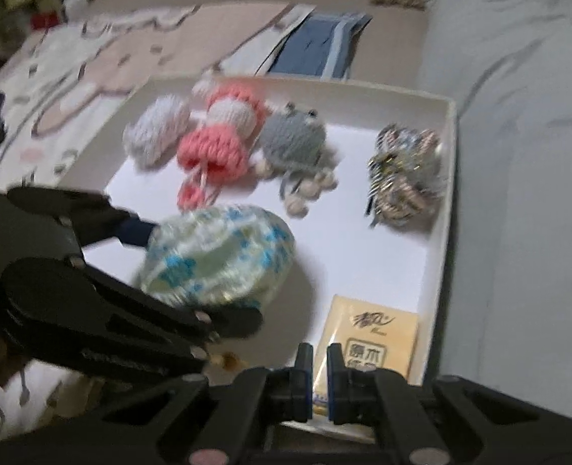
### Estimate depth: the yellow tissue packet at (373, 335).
~8 in

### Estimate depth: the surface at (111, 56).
~21 in

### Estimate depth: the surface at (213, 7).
~22 in

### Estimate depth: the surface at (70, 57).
~23 in

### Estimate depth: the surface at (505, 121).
~9 in

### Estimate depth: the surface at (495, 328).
~6 in

